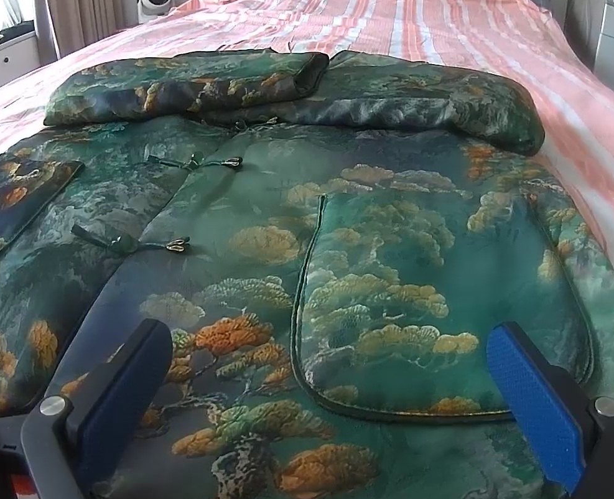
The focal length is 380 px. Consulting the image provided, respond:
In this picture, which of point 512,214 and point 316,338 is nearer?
point 316,338

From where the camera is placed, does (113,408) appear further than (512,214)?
No

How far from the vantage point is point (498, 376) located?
9.9cm

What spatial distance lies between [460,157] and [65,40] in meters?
2.295

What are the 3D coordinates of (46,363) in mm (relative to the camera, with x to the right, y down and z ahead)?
(-124, 57, 148)

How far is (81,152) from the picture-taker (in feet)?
0.962

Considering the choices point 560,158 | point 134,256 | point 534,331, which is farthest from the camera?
point 560,158

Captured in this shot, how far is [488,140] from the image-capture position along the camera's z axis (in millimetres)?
286

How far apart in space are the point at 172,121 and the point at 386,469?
335 millimetres

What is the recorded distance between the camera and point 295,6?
4.002 ft

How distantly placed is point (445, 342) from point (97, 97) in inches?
16.22

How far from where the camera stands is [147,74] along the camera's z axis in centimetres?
40.5

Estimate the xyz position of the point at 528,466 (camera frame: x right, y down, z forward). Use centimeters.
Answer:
(7.9, 8.2, 10.7)

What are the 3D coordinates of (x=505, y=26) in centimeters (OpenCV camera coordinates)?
(74.9, -83.1, 113.0)

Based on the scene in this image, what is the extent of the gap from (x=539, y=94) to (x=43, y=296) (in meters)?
0.669

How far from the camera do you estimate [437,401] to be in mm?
133

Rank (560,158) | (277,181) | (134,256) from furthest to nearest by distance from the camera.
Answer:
(560,158) > (277,181) > (134,256)

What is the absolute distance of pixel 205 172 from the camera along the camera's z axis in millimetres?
262

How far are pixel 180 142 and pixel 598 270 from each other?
0.314m

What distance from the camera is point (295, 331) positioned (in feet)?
0.534

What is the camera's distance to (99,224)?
21.6 centimetres

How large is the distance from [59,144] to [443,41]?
36.10 inches
